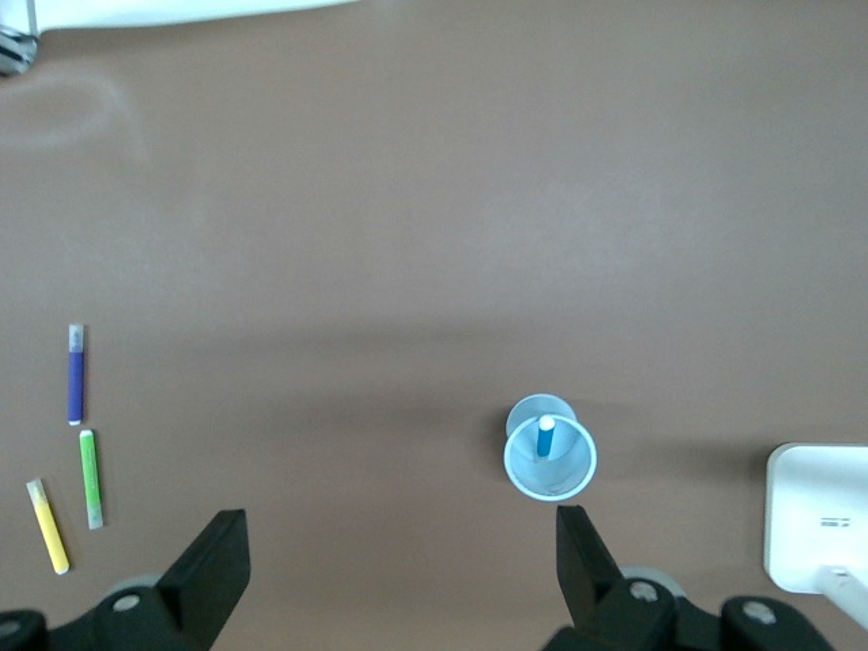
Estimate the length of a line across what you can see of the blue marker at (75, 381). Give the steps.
True span ~ 13.2 cm
Edge pixels: (75, 324), (75, 425)
Apparent span = 425 - 324 = 101 px
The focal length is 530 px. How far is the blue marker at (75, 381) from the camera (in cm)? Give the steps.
Distance from the camera = focal length * true span / apparent span = 530 * 13.2 / 101 = 69.3 cm
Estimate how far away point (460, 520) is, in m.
0.637
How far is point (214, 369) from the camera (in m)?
0.658
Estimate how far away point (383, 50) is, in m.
0.591
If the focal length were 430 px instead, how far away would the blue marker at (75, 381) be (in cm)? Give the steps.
Distance from the camera = focal length * true span / apparent span = 430 * 13.2 / 101 = 56.2 cm
